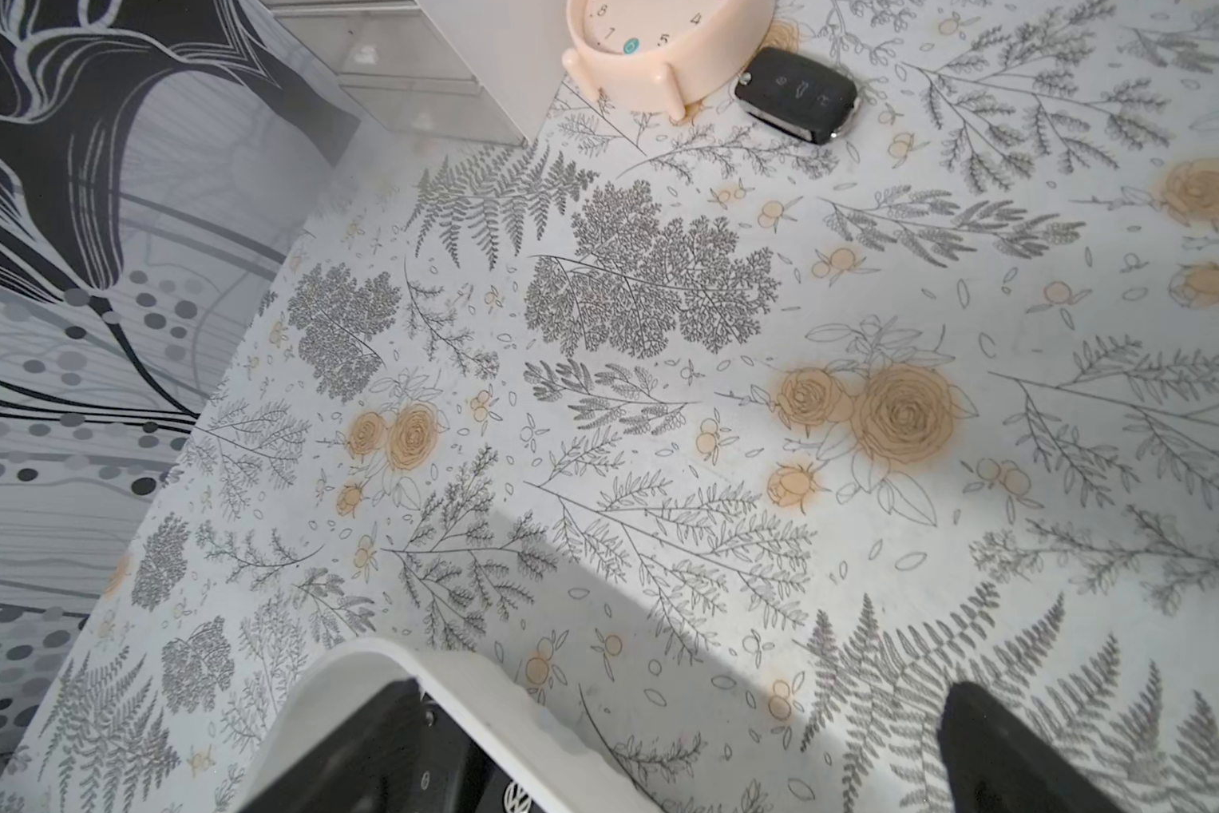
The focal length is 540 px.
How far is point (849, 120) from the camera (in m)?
0.283
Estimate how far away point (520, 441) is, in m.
0.303
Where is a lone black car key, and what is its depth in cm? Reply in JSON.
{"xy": [798, 93], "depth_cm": 27.8}
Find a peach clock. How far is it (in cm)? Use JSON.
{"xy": [669, 10], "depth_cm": 31.4}
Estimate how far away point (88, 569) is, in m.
0.448
